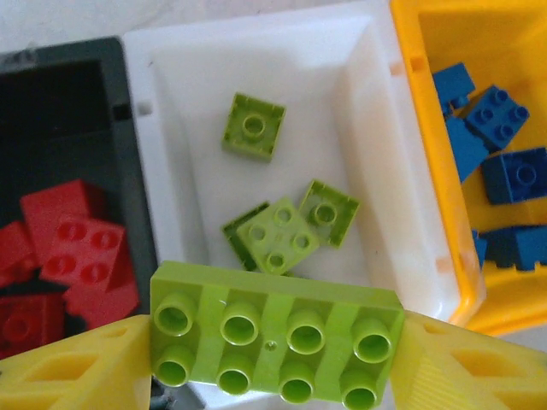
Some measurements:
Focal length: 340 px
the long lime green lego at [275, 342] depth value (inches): 3.3
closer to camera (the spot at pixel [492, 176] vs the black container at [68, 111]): black container at [68, 111]
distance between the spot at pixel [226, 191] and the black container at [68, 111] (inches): 3.8
